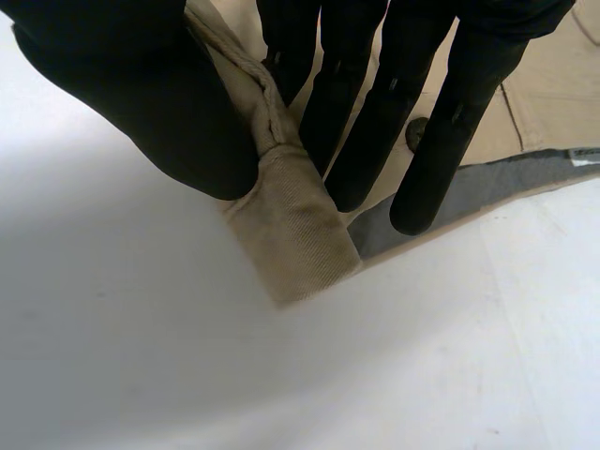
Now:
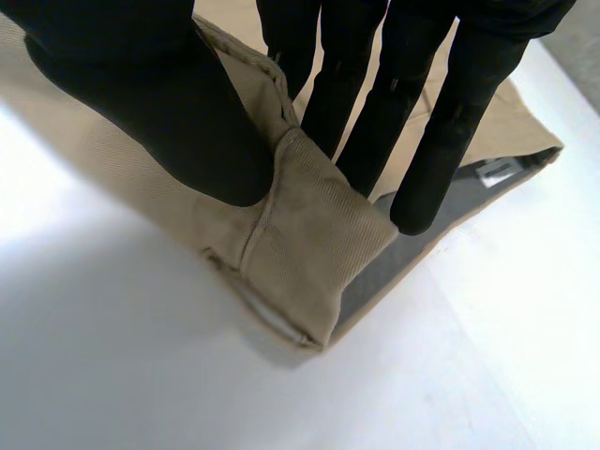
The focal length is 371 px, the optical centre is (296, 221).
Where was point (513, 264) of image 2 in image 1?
[578, 251]
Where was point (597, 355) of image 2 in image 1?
out of view
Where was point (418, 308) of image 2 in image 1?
[457, 266]
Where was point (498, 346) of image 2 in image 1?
[533, 325]
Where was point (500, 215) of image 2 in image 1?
[580, 197]
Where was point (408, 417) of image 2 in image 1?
[418, 361]
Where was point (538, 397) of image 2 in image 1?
[562, 387]
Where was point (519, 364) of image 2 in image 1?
[552, 349]
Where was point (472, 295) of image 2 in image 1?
[521, 269]
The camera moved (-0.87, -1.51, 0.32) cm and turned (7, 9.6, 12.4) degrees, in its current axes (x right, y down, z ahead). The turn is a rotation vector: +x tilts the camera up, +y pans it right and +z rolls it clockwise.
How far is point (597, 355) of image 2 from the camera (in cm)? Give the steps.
Same point in image 1: out of view, so can't triangulate
Estimated depth: about 24.2 cm
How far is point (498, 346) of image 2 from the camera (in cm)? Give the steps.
Same point in image 1: (533, 325)
Lens distortion: small
Without the rotation = (533, 325) rotated by (-7, -9.6, -12.4) degrees = (479, 319)
Disparity in y = 319 - 346 = -27 px
Pixels from centre = 319 - 221 = 98 px
Depth = (focal length * move down - pixels from centre * move ahead) / disparity = (371 * (-1.51) - 98 * 0.32) / (-27) = (-560.21 - 31.36) / (-27) = -591.57 / (-27) = 21.9 cm
